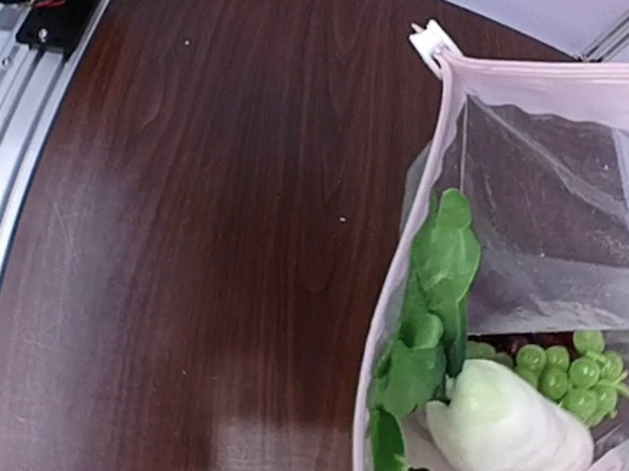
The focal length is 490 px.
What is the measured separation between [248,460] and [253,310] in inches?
4.91

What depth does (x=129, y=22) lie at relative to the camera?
1.534ft

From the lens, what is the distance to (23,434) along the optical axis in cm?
31.8

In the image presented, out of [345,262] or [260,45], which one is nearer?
[345,262]

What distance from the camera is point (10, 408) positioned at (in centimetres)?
32.2

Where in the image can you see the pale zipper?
(602, 68)

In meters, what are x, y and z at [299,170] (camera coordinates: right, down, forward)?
(-0.014, -0.061, 0.461)

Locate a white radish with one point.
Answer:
[508, 429]

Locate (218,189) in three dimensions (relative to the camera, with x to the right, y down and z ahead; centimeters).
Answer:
(-8.6, -4.1, 43.3)

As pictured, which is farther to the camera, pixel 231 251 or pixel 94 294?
pixel 231 251

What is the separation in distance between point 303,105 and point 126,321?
272 mm

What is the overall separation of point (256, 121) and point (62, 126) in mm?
188

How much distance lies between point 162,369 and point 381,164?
0.941 feet

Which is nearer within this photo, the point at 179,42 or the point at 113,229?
the point at 113,229

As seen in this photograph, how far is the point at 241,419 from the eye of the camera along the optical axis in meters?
0.371

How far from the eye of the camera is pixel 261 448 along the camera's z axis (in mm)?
368

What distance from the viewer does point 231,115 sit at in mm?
462

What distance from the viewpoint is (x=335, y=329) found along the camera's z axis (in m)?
0.419

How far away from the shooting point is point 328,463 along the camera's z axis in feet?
1.236
